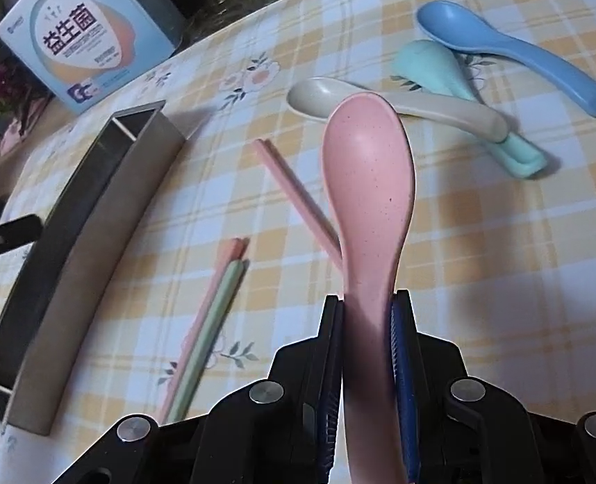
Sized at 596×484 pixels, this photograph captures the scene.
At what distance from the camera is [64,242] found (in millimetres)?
353

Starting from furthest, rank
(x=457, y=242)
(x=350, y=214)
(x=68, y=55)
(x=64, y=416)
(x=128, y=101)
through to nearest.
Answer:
(x=68, y=55), (x=128, y=101), (x=64, y=416), (x=457, y=242), (x=350, y=214)

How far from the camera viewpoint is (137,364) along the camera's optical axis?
250 mm

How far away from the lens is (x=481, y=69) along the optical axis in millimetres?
230

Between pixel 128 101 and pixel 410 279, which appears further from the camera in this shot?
pixel 128 101

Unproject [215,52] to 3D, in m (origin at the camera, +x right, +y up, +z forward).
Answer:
(-0.095, 0.203, 0.430)

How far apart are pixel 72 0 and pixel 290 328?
0.58 m

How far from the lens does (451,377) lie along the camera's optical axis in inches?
3.31

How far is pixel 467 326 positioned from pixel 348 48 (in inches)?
9.34

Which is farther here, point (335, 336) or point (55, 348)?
point (55, 348)

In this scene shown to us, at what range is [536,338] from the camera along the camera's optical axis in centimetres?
14.6

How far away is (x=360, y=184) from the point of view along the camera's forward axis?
138 millimetres

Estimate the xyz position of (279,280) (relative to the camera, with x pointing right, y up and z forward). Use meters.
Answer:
(-0.010, -0.020, 0.226)

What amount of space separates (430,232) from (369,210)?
0.238 feet

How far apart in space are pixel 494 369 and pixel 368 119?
10.6cm

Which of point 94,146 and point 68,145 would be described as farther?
point 68,145

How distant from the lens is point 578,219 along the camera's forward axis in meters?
0.16

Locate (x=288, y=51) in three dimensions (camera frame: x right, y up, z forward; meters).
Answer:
(-0.012, 0.166, 0.351)

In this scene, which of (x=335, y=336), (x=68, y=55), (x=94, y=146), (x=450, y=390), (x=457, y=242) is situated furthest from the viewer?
(x=68, y=55)

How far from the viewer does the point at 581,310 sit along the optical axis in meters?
0.14

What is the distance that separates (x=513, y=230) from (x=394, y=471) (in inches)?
4.78

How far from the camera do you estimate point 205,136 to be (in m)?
0.34

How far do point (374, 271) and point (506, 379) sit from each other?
75mm
